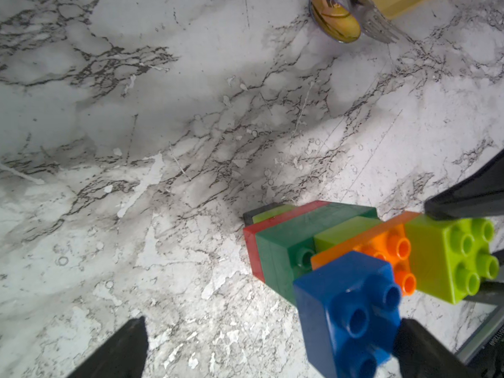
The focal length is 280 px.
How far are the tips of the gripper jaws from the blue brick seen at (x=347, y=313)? 3.0 cm
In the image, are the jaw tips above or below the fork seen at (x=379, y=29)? below
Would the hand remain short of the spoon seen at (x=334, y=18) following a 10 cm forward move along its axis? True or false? true
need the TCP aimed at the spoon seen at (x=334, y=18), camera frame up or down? up
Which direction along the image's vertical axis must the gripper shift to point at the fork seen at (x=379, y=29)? up
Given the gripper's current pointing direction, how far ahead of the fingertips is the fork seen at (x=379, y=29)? 25.2 cm
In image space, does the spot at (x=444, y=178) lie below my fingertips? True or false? false
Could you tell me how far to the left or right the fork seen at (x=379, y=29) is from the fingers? right 11.3 cm
